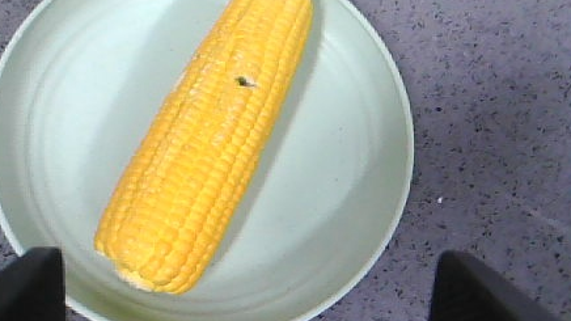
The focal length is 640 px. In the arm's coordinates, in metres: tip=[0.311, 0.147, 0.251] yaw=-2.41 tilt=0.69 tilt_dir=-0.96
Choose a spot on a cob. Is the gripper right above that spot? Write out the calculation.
Cob: pixel (180, 189)
Going straight down, the gripper lands at: (209, 314)
Error right in the picture ≈ -0.015 m
Error up in the picture ≈ 0.046 m
Picture right, in the arm's axes = (cos(yaw), sin(yaw)) = (cos(-2.41), sin(-2.41)) = (-0.744, -0.668)
Picture up, in the arm's axes = (-sin(yaw), cos(yaw)) = (0.668, -0.744)
Move = error right × picture right + error up × picture up = -0.015 × (-0.744, -0.668) + 0.046 × (0.668, -0.744) = (0.042, -0.024) m
Target = tip + move = (0.311, 0.147) + (0.042, -0.024) = (0.353, 0.123) m
Distance to move = √(0.042² + (-0.024)²) = 0.048 m
Lined up (within 0.02 m)? 0.048 ≥ 0.02, so no
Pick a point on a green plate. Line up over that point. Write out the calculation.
Green plate: pixel (87, 71)
Going straight down, the gripper lands at: (209, 314)
Error right in the picture ≈ -0.060 m
Error up in the picture ≈ 0.108 m
Picture right, in the arm's axes = (cos(yaw), sin(yaw)) = (cos(-2.41), sin(-2.41)) = (-0.744, -0.668)
Picture up, in the arm's axes = (-sin(yaw), cos(yaw)) = (0.668, -0.744)
Move = error right × picture right + error up × picture up = -0.060 × (-0.744, -0.668) + 0.108 × (0.668, -0.744) = (0.117, -0.040) m
Target = tip + move = (0.311, 0.147) + (0.117, -0.040) = (0.428, 0.107) m
Distance to move = √(0.117² + (-0.040)²) = 0.124 m
Already lined up (within 0.02 m)? 0.124 ≥ 0.02, so no
